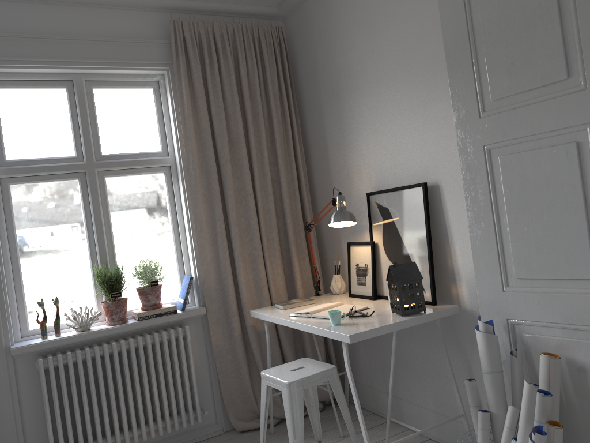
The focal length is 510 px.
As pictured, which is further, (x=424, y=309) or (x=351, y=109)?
(x=351, y=109)

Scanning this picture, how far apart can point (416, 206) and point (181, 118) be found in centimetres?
156

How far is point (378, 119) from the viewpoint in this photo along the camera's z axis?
9.47ft

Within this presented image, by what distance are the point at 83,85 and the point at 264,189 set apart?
1.28m

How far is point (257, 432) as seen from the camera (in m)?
3.21

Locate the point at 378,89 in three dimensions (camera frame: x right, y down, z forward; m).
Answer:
(0.47, -0.73, 2.86)

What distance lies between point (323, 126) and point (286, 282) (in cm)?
108

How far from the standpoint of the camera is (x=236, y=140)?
11.0 ft

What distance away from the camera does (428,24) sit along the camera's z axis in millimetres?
2472

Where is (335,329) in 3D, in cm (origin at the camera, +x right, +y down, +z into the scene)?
(18, 50, 231)

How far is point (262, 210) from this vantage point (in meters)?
3.38

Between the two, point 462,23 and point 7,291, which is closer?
point 462,23

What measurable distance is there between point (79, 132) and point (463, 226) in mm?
2283

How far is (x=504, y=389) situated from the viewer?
203 centimetres

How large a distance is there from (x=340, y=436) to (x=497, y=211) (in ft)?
5.51

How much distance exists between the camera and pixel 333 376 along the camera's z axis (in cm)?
257

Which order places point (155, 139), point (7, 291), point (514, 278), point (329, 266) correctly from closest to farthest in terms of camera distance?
point (514, 278) → point (7, 291) → point (155, 139) → point (329, 266)

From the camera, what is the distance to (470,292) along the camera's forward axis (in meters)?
2.44

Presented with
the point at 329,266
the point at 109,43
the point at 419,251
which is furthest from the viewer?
the point at 329,266

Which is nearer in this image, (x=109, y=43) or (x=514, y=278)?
(x=514, y=278)

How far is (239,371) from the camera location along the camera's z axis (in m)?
3.25

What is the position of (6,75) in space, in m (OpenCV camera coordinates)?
(-1.64, -0.82, 2.91)

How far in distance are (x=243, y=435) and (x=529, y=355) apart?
189 centimetres
